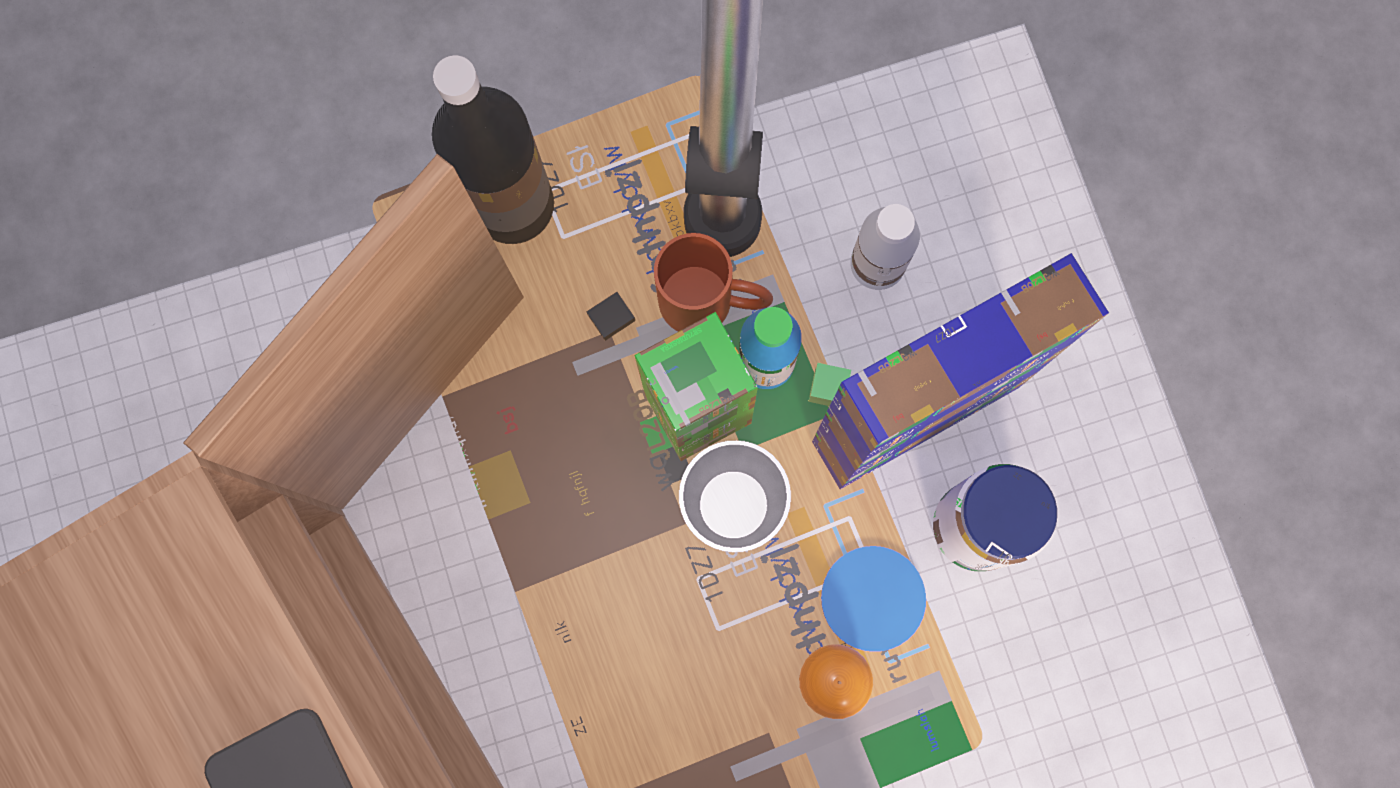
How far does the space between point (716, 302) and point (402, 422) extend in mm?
290

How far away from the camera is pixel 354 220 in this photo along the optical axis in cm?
196.4

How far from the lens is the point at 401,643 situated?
1.238 meters

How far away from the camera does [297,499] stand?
1.120m

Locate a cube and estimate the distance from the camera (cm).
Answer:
[827, 383], 125.4 cm

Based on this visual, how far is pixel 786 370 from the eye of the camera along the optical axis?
1.219 meters

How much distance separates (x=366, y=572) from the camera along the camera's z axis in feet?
4.095

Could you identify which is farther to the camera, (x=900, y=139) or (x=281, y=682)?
(x=900, y=139)

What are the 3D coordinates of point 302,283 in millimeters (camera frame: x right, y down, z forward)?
(-358, -99, 1304)

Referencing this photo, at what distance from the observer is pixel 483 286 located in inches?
46.17

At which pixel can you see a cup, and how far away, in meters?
(734, 496), 1.264 meters

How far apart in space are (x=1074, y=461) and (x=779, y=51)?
928mm

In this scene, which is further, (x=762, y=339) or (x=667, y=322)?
(x=667, y=322)

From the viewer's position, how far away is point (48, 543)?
90.1cm

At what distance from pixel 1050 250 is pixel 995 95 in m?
0.153

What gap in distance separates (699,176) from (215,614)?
0.488 meters

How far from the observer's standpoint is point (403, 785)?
3.432 ft

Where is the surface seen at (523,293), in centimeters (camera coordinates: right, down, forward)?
(-15.8, -9.0, 130.0)

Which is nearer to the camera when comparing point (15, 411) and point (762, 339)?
point (762, 339)
